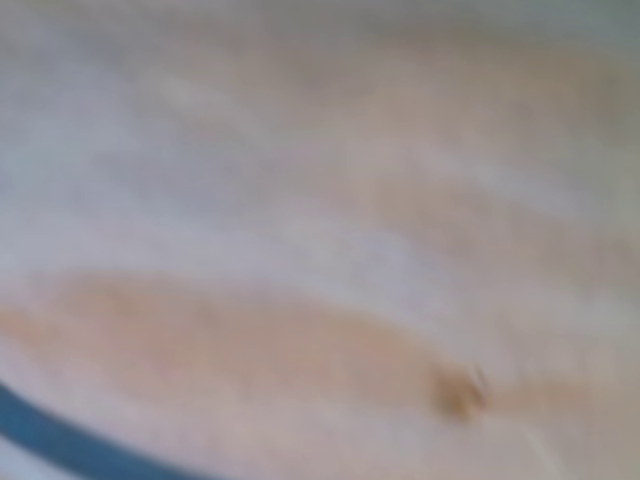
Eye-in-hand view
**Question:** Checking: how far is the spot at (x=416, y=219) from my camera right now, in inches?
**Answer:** Approx. 10.2 in.

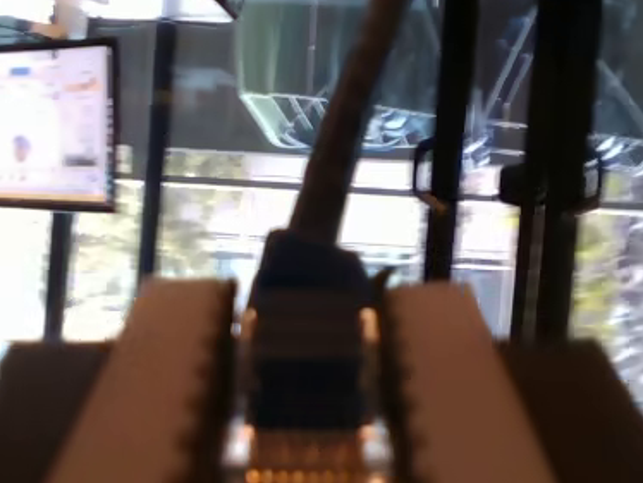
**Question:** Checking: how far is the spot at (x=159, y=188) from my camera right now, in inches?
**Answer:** Approx. 107.7 in.

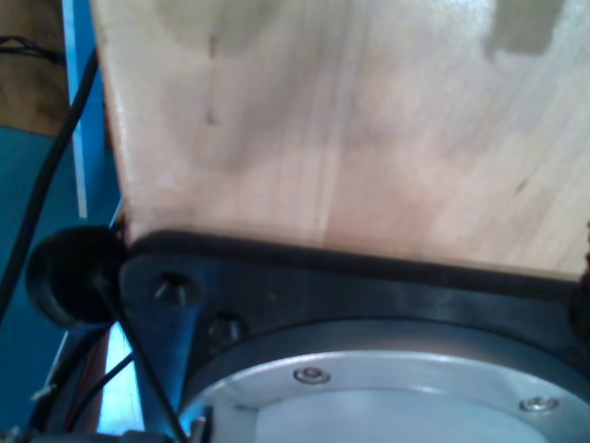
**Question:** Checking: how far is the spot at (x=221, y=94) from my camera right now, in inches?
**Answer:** Approx. 4.3 in.

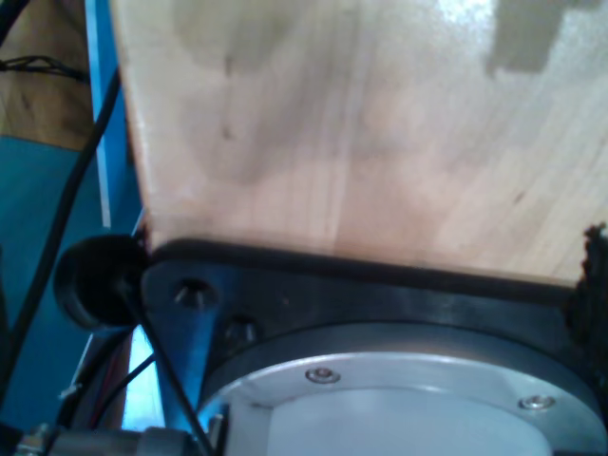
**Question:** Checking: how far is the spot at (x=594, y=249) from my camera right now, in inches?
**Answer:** Approx. 5.0 in.

